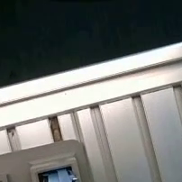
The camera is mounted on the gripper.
Q: The surface at 35,162 is how far from the surface at 7,127? Tell me briefly.
A: The distance is about 43mm.
Q: Which has the lower depth value, the surface at 102,120 or the surface at 45,46? Tell me briefly.
A: Pretty sure it's the surface at 102,120.
Q: Estimate depth: the surface at 32,101. Tell me briefly.
A: Close to 329mm.
Q: Compute the norm of the vector from the surface at 160,162 to the surface at 45,46. Tell me briefly.
A: Estimated: 899mm.
